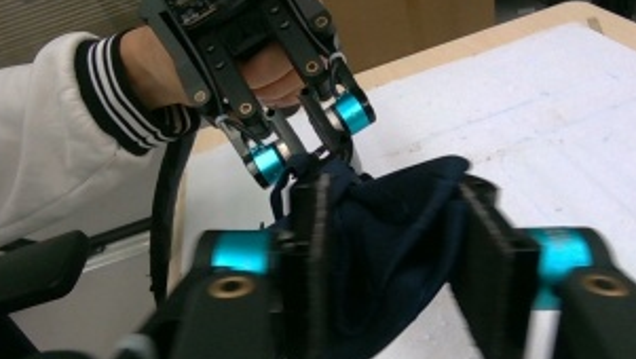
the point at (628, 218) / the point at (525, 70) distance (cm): 24.0
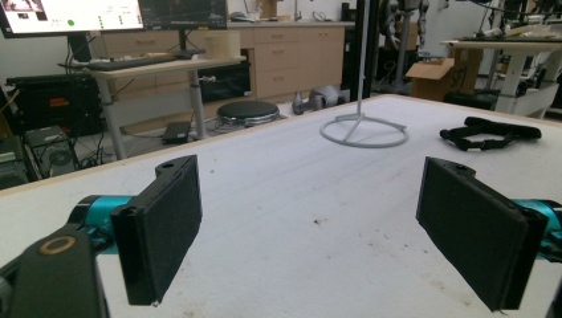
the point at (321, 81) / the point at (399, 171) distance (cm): 328.2
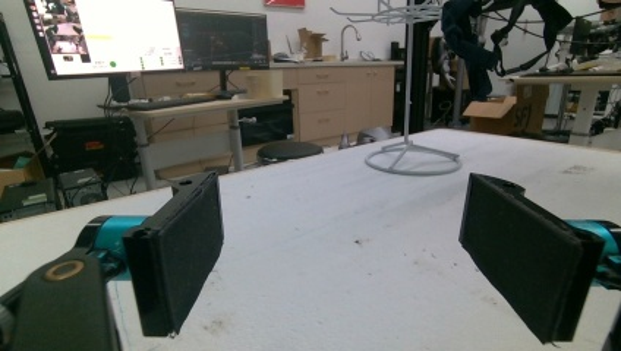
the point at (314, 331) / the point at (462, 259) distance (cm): 12.3
